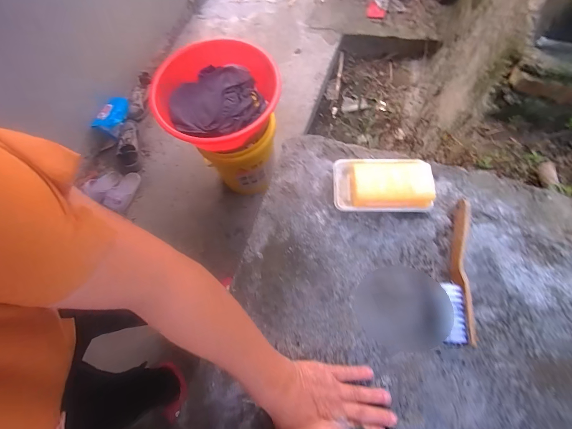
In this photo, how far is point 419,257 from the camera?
1.379 ft

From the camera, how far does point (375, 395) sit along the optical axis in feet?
1.181

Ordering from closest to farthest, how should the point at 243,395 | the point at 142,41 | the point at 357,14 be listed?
the point at 243,395
the point at 142,41
the point at 357,14

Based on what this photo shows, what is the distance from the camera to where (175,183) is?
1.344 metres

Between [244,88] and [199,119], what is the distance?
18.4cm

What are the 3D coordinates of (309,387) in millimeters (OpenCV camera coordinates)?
(29, 213, 347)

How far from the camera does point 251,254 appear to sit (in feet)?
1.447

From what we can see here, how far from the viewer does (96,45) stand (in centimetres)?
124.4

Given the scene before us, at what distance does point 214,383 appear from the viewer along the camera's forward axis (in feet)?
1.256

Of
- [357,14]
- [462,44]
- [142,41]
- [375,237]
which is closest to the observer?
[375,237]

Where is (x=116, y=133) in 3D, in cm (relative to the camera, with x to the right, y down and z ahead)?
(-81.3, -38.9, 134.9)

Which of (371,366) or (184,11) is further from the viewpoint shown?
(184,11)

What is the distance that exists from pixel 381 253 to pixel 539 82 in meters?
0.707

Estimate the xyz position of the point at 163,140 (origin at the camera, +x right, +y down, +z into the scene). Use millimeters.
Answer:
(-609, -370, 1405)

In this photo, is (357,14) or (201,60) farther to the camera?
(357,14)

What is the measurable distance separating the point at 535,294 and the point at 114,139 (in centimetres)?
158.9

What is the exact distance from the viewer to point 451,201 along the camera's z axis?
44.9cm

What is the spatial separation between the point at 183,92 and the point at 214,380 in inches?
35.87

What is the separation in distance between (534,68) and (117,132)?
5.162 ft

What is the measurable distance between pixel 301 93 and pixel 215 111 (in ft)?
2.239

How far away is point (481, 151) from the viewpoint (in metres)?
0.833

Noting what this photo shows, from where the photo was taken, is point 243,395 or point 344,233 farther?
point 344,233

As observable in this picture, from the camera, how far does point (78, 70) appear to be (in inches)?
47.51
